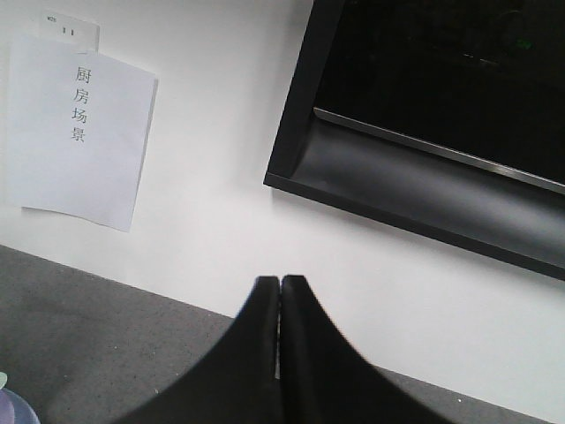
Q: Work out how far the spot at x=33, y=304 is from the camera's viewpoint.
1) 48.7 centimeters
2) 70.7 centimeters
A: 2
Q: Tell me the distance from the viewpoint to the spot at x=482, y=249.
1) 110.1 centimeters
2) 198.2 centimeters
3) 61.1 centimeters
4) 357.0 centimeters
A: 3
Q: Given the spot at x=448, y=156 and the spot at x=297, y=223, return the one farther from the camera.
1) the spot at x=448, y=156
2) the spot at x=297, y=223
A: 2
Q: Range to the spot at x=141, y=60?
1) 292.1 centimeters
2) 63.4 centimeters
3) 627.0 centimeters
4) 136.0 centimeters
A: 2
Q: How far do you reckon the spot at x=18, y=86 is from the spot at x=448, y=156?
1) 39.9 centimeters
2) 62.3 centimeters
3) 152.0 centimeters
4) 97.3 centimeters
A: 2
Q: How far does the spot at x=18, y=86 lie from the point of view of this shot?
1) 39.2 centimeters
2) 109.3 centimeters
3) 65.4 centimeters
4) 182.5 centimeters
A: 3
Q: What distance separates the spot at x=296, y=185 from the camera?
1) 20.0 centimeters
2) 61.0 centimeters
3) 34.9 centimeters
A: 2
